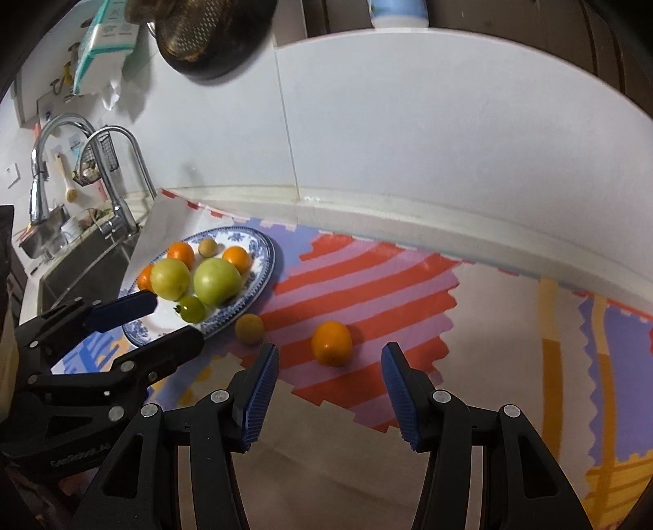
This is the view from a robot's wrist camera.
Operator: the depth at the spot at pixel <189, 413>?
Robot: About 6.6 centimeters.
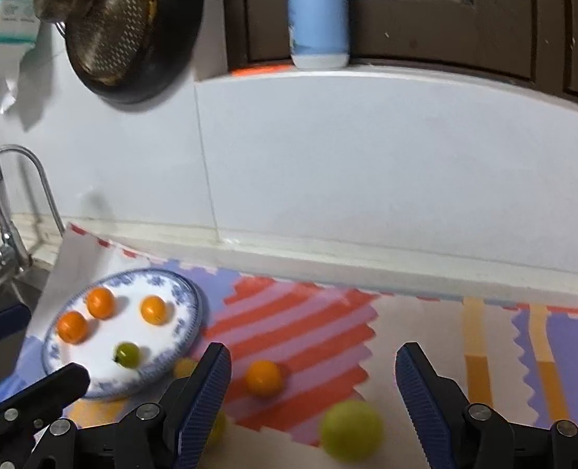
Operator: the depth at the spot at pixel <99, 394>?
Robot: About 24.3 centimeters.
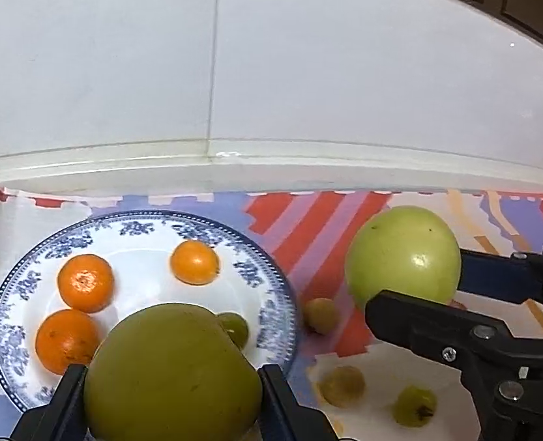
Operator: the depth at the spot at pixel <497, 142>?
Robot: About 49.6 centimeters.
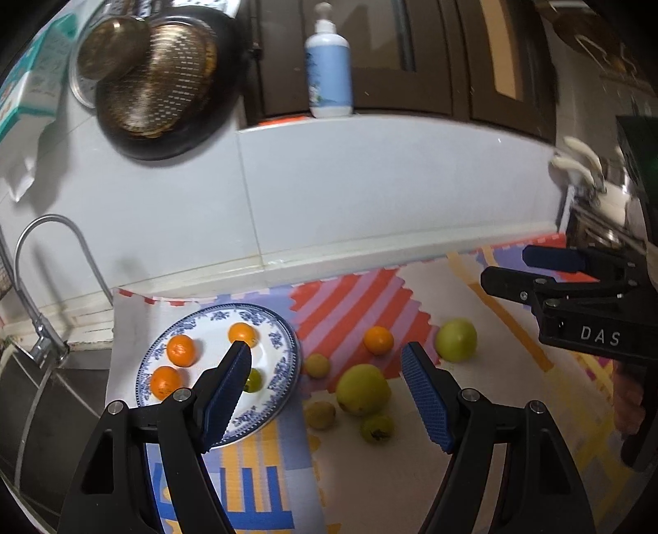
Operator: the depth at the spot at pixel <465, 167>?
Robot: About 34.4 centimeters.
